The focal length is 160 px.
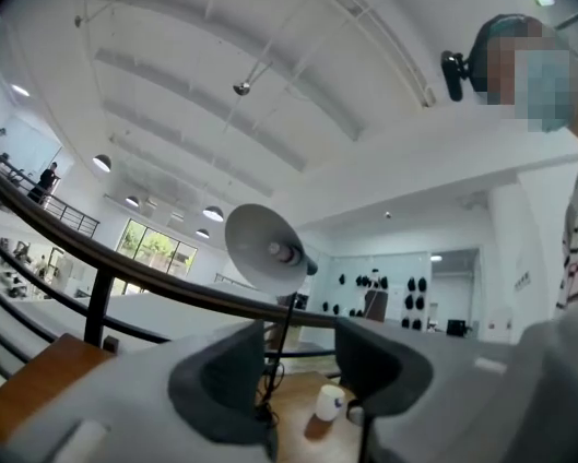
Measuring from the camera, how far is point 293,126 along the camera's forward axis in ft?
9.821

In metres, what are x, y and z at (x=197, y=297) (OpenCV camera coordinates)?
(-0.344, 0.244, 0.548)

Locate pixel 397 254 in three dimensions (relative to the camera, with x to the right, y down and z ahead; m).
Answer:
(2.422, 0.514, 3.273)

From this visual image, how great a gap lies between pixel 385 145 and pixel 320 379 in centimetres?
266.8

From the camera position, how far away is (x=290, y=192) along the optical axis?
13.245 ft

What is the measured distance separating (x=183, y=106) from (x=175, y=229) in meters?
4.648

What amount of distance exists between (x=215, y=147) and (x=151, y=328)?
4235 millimetres

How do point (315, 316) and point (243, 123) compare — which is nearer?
point (315, 316)

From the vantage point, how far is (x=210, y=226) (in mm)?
6511

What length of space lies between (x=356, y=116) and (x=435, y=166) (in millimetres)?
1771

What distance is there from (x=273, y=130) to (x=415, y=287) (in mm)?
4344

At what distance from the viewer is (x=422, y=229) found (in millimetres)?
2896

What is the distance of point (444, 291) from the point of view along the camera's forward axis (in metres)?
3.817

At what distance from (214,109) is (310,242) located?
397.5 centimetres

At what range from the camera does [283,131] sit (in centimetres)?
318.8

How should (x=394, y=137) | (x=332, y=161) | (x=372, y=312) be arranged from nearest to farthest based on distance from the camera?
(x=372, y=312)
(x=394, y=137)
(x=332, y=161)

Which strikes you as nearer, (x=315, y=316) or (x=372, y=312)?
(x=315, y=316)

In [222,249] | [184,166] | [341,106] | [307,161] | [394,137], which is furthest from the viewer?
[222,249]

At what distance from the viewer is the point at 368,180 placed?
6.574ft

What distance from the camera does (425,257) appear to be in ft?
9.007

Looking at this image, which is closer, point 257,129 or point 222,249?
point 257,129

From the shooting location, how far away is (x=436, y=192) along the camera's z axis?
1242 millimetres

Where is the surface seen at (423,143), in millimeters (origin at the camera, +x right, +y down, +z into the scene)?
(1535, -1039, 1458)
